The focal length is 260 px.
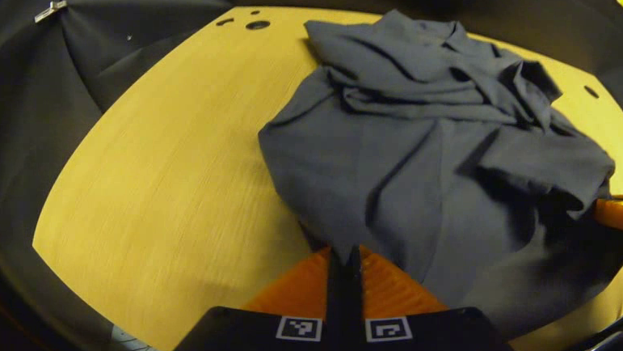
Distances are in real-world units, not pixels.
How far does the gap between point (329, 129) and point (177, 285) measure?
246 mm

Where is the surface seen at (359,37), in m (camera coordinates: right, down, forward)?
(0.065, -0.221, 0.315)

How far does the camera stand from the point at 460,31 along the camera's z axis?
0.405m

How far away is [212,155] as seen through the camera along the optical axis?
11.04 inches

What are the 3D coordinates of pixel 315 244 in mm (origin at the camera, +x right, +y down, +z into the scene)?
(2, 69, 219)

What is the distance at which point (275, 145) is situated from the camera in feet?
0.900

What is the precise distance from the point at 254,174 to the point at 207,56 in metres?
0.320

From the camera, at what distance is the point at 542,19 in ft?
0.980

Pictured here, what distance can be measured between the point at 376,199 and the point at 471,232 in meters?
0.096

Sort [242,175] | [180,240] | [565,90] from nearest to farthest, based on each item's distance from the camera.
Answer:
1. [180,240]
2. [242,175]
3. [565,90]

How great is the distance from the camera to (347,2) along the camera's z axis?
0.458m

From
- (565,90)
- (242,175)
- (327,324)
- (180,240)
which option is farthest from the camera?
(565,90)

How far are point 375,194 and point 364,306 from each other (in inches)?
5.80

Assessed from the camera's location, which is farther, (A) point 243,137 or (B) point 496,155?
(A) point 243,137

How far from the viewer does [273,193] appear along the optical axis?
25.0 cm

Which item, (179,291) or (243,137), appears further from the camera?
(243,137)

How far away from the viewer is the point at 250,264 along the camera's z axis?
0.213 metres

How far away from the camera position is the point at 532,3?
272 millimetres

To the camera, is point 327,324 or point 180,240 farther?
point 180,240

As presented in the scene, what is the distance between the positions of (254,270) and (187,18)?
2.344ft

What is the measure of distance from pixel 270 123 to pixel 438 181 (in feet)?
0.639

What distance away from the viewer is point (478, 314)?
7.0 cm

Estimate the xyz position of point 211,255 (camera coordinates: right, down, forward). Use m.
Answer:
(-0.093, 0.087, 0.218)
